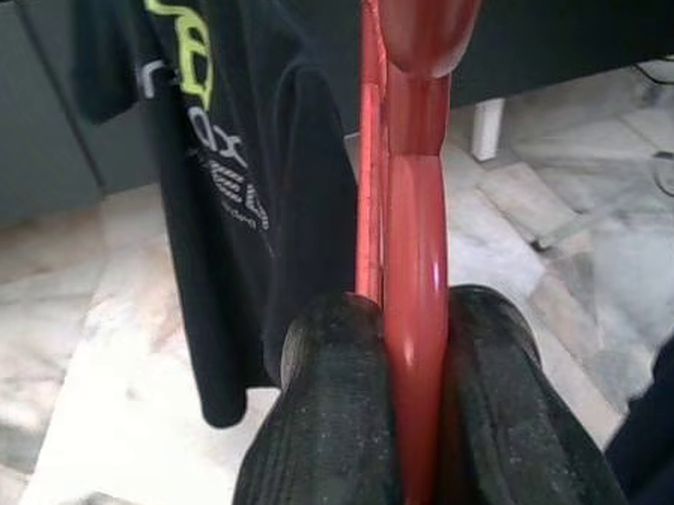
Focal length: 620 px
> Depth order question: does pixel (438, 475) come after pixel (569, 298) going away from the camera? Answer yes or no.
no
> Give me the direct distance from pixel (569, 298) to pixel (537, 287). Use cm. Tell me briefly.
Around 5.7 centimetres.
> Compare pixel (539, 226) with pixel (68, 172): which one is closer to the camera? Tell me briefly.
Closer: pixel (68, 172)
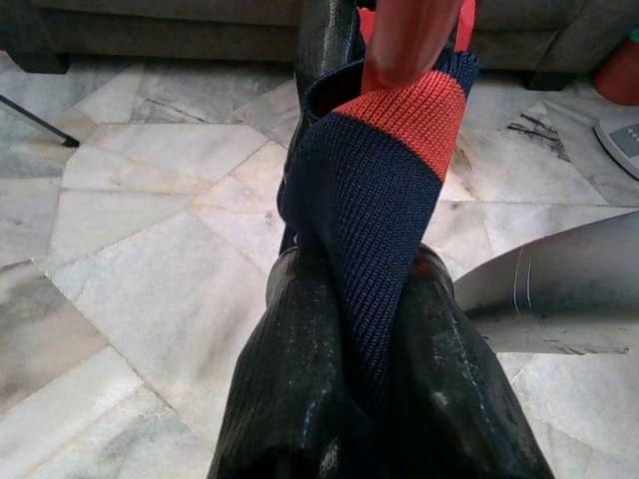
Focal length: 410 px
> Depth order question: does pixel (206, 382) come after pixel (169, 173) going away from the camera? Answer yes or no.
no
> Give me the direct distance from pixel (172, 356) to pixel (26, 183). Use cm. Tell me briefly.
Around 61.2 centimetres.
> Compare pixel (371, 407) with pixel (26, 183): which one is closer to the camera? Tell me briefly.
Closer: pixel (371, 407)
